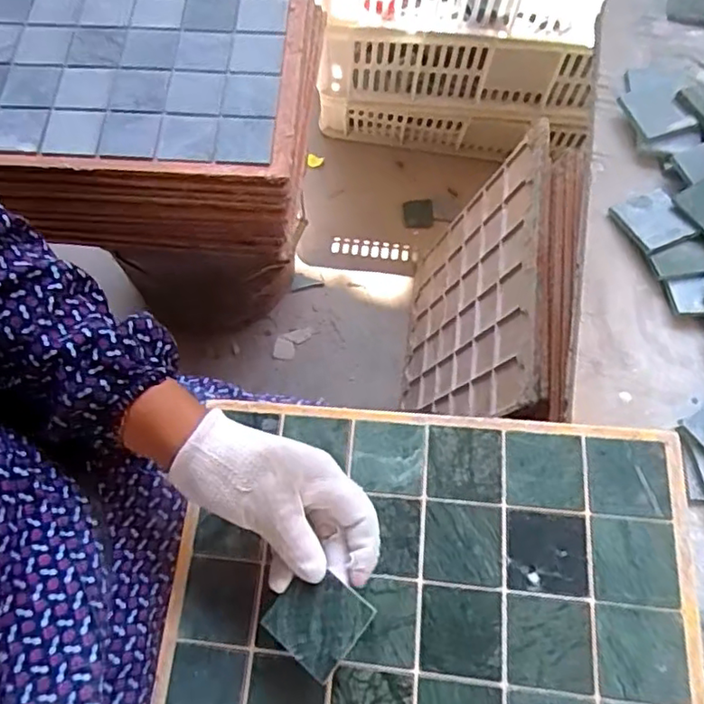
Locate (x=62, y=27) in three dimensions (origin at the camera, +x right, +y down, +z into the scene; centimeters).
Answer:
(-27.1, -30.4, 55.4)

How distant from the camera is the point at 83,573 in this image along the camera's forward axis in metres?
0.344

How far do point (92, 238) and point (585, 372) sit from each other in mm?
474

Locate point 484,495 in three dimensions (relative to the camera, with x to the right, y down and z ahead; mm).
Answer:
(90, 98, 432)

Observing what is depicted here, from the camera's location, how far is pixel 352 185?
3.481 feet

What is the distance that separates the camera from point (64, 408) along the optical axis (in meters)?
0.343

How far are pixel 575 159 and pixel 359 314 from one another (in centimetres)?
43.7

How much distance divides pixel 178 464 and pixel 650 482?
305 millimetres

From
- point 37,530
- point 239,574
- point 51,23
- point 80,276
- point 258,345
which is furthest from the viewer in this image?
point 258,345

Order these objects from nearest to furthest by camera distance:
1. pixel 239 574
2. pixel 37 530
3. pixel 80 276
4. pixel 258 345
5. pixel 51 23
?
pixel 37 530, pixel 80 276, pixel 239 574, pixel 51 23, pixel 258 345

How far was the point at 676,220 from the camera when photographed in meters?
0.495

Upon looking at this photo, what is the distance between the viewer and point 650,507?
41.9cm

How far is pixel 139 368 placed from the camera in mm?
359

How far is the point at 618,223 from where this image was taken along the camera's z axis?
0.503 meters

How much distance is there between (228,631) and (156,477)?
11.2cm

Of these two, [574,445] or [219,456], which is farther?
[574,445]

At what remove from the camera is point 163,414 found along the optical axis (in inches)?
14.04

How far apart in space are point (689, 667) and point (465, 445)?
0.584 feet

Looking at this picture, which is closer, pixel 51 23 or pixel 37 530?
pixel 37 530

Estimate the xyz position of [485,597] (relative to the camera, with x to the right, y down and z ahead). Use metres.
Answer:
(0.085, 0.157, 0.408)

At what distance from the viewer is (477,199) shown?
82.4 centimetres

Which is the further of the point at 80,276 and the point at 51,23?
the point at 51,23

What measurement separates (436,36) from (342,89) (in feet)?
0.531
